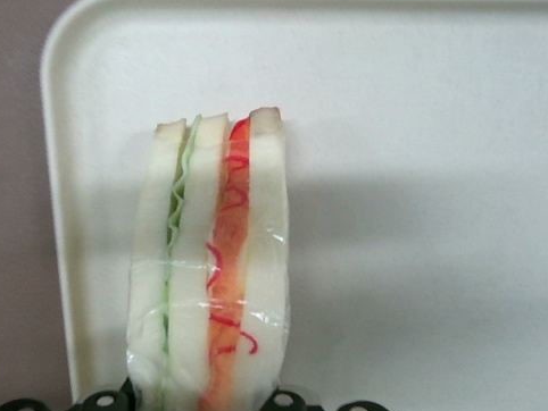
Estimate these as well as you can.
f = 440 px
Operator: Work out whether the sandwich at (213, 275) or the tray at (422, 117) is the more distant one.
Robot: The tray.
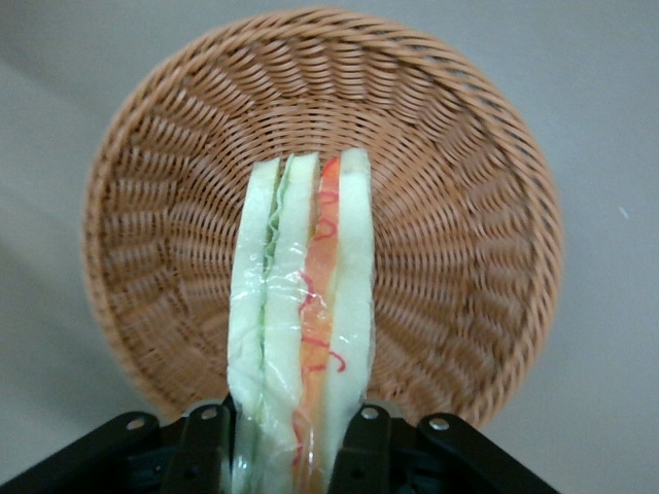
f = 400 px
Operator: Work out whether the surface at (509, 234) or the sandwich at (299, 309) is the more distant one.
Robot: The surface at (509, 234).
